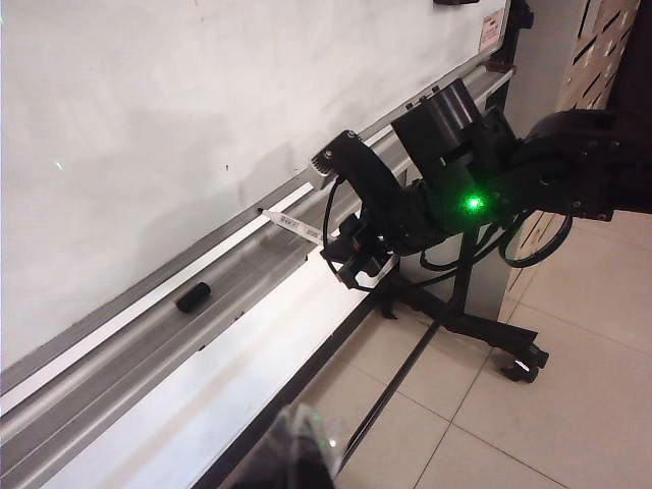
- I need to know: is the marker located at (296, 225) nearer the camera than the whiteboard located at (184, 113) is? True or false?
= false
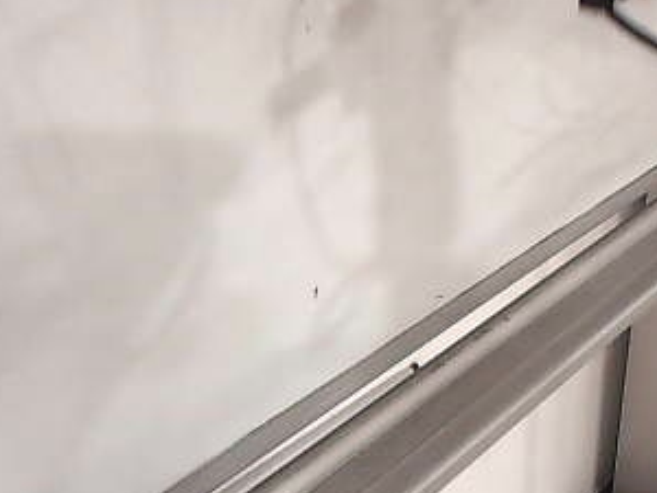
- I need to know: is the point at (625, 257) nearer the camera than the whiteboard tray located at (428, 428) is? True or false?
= false
